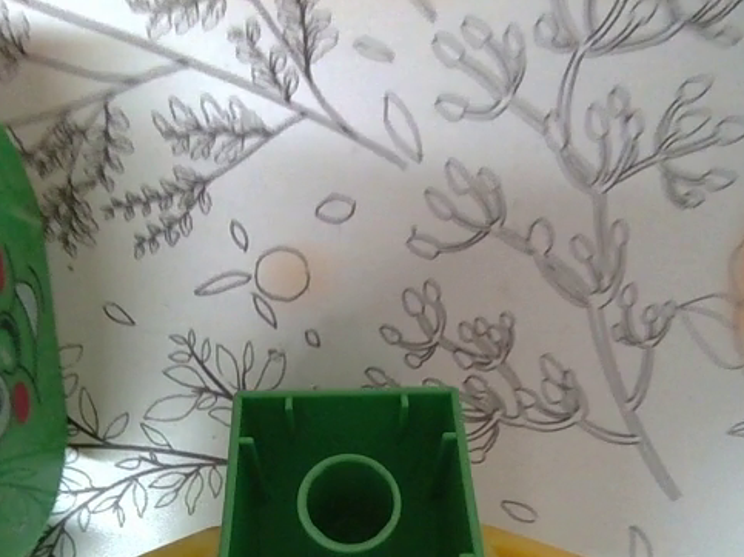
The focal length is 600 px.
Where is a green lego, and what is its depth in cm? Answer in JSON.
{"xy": [375, 506], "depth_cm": 8.7}
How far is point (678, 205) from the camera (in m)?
0.102
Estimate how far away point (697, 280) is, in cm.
10.4
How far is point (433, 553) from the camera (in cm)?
9.2
